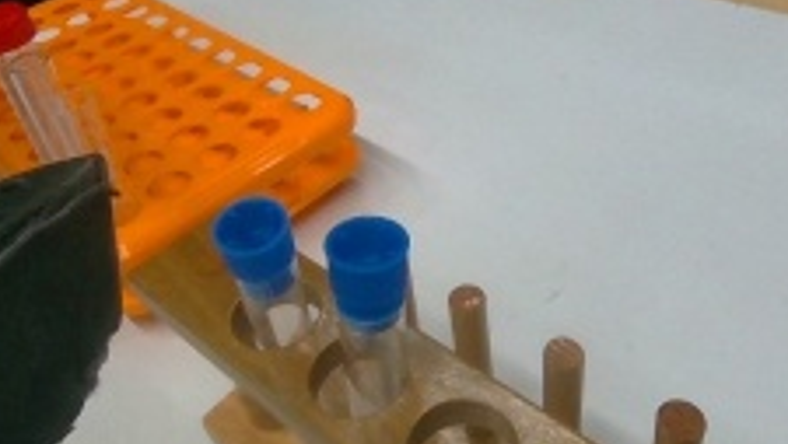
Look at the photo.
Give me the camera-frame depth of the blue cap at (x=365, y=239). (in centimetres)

14.8 centimetres

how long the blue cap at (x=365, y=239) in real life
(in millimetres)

21 millimetres

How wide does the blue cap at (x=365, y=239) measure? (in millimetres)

14 millimetres

